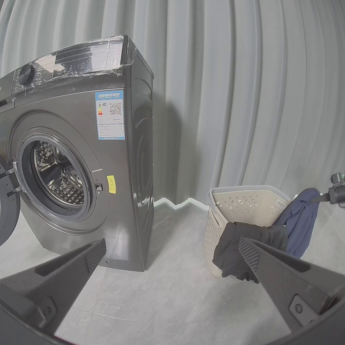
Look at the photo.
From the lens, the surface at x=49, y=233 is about 19 inches away.
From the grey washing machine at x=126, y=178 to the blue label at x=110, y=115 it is 6 inches.
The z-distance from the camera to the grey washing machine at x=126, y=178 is 14 inches.
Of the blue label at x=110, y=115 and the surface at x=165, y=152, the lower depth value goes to the blue label at x=110, y=115.
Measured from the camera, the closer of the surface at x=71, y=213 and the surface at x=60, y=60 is the surface at x=60, y=60.
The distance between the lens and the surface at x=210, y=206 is 22 inches.
